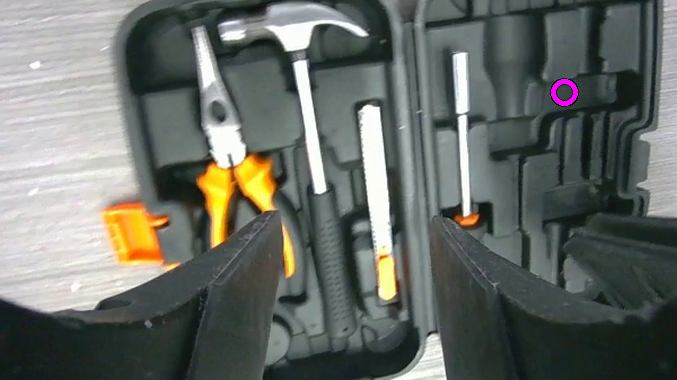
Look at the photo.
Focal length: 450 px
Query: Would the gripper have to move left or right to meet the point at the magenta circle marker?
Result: right
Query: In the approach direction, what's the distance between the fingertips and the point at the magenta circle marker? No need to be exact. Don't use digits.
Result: five inches
